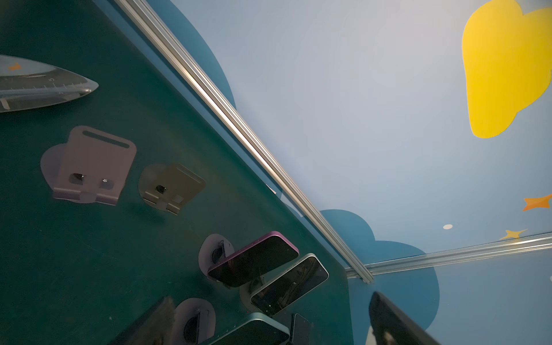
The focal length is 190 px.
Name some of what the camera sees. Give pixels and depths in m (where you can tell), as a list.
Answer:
- green table [89, 254]: 0.241 m
- clear pointed ruler-like strip [44, 83]

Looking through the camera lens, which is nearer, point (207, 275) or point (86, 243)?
point (86, 243)

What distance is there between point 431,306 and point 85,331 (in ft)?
3.030

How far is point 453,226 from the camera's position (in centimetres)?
61.6

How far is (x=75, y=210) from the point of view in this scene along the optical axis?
24.5 centimetres

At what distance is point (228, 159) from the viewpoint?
0.504 m

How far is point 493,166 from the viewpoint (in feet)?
1.489

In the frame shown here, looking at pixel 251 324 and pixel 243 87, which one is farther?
pixel 243 87

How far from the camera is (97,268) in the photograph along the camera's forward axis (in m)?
0.242

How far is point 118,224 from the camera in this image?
0.275 m

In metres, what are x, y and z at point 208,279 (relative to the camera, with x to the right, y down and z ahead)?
(-0.116, 0.149, 0.352)

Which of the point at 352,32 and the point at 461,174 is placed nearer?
the point at 352,32

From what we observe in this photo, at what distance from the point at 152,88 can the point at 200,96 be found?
0.303ft

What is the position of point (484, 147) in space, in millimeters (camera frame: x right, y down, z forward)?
(470, -93, 427)

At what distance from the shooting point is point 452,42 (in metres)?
0.318

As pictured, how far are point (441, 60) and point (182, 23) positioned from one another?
47.1 cm

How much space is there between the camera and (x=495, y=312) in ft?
1.896

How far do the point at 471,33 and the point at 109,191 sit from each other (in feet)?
1.876
